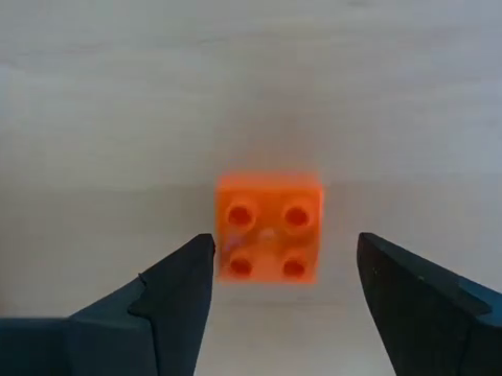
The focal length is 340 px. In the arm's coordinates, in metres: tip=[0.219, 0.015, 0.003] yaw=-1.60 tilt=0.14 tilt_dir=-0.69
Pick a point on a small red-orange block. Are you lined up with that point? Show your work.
Small red-orange block: pixel (269, 203)
Going straight down, the gripper lands at: (280, 250)
Error right in the image ≈ -0.004 m
Error up in the image ≈ 0.017 m
Image right, in the arm's axes = (cos(yaw), sin(yaw)) = (cos(-1.60), sin(-1.60)) = (-0.029, -1.000)
Image up, in the arm's axes = (-sin(yaw), cos(yaw)) = (1.000, -0.029)
Move = error right × image right + error up × image up = -0.004 × (-0.029, -1.000) + 0.017 × (1.000, -0.029) = (0.017, 0.004) m
New position = tip + move = (0.219, 0.015) + (0.017, 0.004) = (0.236, 0.019) m
Distance to move = √(0.017² + 0.004²) = 0.017 m
Lined up (within 0.02 m)? 0.017 < 0.02, so yes
